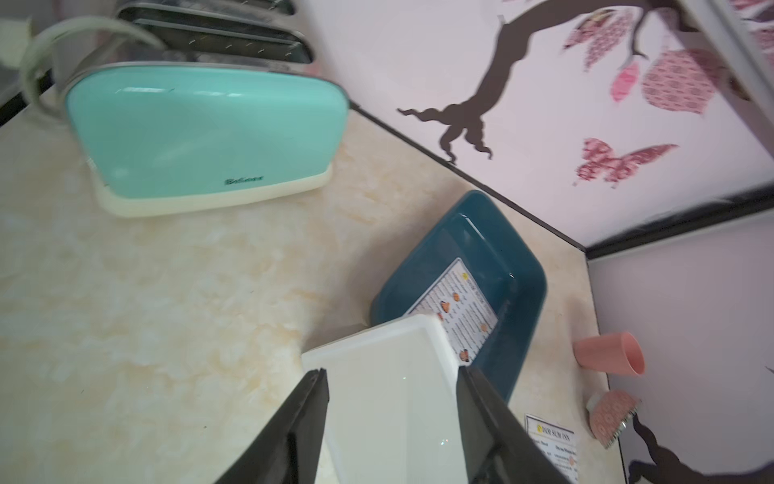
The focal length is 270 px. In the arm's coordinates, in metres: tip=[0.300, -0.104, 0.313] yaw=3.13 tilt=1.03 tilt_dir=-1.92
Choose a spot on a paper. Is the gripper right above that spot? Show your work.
Paper: at (452, 299)
Going straight down, the gripper lands at: (272, 383)
Error right in the picture ~ 0.289 m
Error up in the picture ~ 0.125 m
Picture right, in the arm's axes = (cos(yaw), sin(yaw)) = (cos(3.13), sin(3.13)) = (-1.000, 0.012)
Picture up, in the arm's axes = (-sin(yaw), cos(yaw)) = (-0.012, -1.000)
Move = error right * picture right + error up * picture up = 0.289 * (-1.000, 0.012) + 0.125 * (-0.012, -1.000) = (-0.290, -0.122) m
New position = tip + move = (0.300, -0.104) + (-0.290, -0.122) = (0.010, -0.226) m
Distance to move = sqrt((-0.290)**2 + (-0.122)**2) = 0.315 m
Lined up (within 0.02 m)? 0.315 >= 0.02, so no
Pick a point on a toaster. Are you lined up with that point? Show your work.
Toaster: at (200, 111)
Going straight down, the gripper lands at: (272, 383)
Error right in the picture ~ -0.114 m
Error up in the picture ~ 0.192 m
Picture right, in the arm's axes = (cos(yaw), sin(yaw)) = (cos(3.13), sin(3.13)) = (-1.000, 0.012)
Picture up, in the arm's axes = (-sin(yaw), cos(yaw)) = (-0.012, -1.000)
Move = error right * picture right + error up * picture up = -0.114 * (-1.000, 0.012) + 0.192 * (-0.012, -1.000) = (0.112, -0.193) m
New position = tip + move = (0.300, -0.104) + (0.112, -0.193) = (0.412, -0.297) m
Distance to move = sqrt(0.112**2 + (-0.193)**2) = 0.223 m
Lined up (within 0.02 m)? 0.223 >= 0.02, so no
